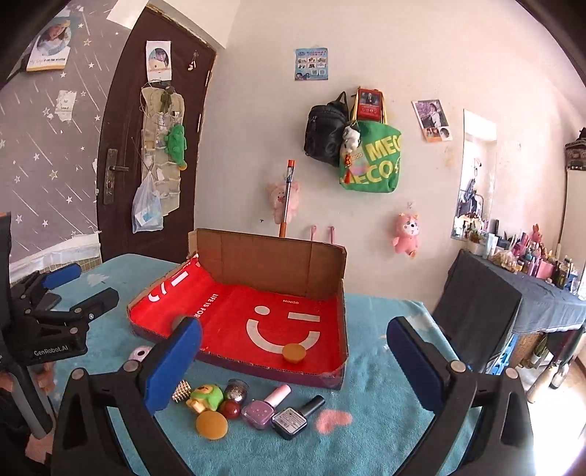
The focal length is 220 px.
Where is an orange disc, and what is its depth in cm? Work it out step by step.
Pixel: (294, 353)
Edges: (281, 353), (306, 353)
Apparent size = 306 - 281 = 25 px
Actual size ~ 3.7 cm
Depth = focal length * actual size / apparent size = 220 * 3.7 / 25 = 32.6 cm
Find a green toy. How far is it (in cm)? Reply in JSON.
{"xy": [205, 397], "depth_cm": 20.9}
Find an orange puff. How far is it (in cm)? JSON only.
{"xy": [211, 424], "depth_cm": 18.6}
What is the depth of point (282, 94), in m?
1.139
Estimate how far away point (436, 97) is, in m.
0.927
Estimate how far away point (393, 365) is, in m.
0.322
